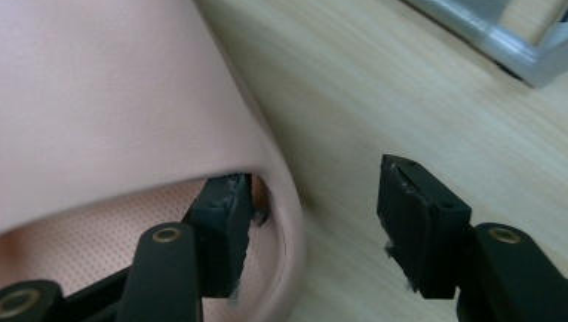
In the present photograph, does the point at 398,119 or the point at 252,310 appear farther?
the point at 398,119

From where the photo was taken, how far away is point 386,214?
0.094m

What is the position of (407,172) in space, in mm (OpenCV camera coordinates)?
(33, 3, 87)

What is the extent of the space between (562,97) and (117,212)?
19.1 cm

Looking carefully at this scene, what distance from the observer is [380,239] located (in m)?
0.133

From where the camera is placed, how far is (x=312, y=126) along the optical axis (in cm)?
13.9

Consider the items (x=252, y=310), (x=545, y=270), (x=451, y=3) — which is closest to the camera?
(x=545, y=270)

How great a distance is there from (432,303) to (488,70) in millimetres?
105

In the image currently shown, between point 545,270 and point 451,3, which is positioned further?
point 451,3

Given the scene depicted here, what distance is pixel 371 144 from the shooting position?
0.454ft

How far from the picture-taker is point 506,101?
14.2 centimetres

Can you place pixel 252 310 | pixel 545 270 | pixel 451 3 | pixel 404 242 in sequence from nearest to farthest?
pixel 545 270 < pixel 404 242 < pixel 252 310 < pixel 451 3

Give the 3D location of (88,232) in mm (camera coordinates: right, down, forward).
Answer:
(-65, 24, 108)

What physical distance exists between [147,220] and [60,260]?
0.097ft

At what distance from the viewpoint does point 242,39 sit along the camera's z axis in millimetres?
144

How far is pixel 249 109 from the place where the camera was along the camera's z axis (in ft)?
0.425

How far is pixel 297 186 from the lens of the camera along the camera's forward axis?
13.5 cm

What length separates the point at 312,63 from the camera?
0.143 metres

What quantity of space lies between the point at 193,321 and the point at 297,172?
9.2cm

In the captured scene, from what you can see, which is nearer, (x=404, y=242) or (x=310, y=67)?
(x=404, y=242)

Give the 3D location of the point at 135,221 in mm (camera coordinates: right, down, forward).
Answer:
(-50, 20, 109)

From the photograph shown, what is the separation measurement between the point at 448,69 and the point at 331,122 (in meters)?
0.059

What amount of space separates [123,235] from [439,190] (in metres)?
0.097
